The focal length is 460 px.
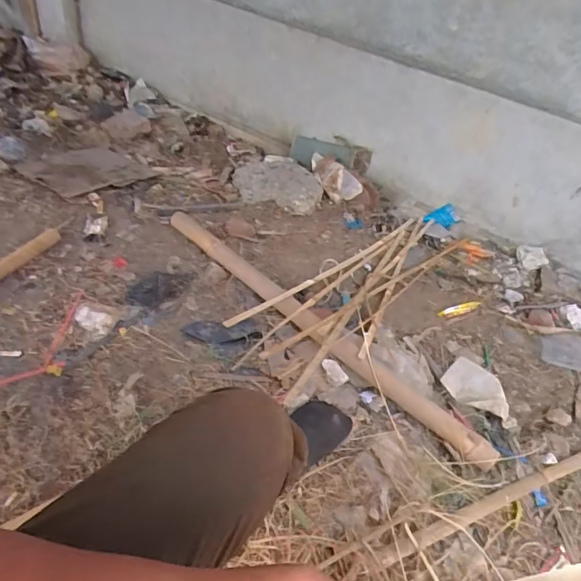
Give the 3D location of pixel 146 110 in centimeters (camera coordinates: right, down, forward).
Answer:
(-54.3, -67.8, 173.5)

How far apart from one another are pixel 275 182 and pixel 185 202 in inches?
10.81

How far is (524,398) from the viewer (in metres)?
1.066

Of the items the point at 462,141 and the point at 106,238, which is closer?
the point at 106,238

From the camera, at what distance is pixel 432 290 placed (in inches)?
49.57

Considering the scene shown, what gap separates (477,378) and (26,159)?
4.481ft

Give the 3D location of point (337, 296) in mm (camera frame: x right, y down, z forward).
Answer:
(120, 16, 1164)

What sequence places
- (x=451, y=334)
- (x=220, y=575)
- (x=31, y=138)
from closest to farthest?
(x=220, y=575) < (x=451, y=334) < (x=31, y=138)

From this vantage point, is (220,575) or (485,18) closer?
(220,575)

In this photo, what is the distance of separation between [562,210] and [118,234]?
4.004 ft

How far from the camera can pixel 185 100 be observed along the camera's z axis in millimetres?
1825

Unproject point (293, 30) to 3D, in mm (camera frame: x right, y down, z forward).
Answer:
(8, -805, 1429)

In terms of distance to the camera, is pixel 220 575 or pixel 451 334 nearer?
pixel 220 575

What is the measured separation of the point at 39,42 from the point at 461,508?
193.3cm

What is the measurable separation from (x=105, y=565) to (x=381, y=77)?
4.542 ft

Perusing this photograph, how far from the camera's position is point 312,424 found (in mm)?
849

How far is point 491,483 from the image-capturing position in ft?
2.847

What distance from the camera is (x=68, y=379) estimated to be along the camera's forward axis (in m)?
0.887

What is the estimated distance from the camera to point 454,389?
3.325 ft

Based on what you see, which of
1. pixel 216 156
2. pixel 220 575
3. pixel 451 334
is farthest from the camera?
pixel 216 156

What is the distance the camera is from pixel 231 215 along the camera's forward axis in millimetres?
1363

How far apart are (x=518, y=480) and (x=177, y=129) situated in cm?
152.2

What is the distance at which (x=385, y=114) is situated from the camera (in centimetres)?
144.6
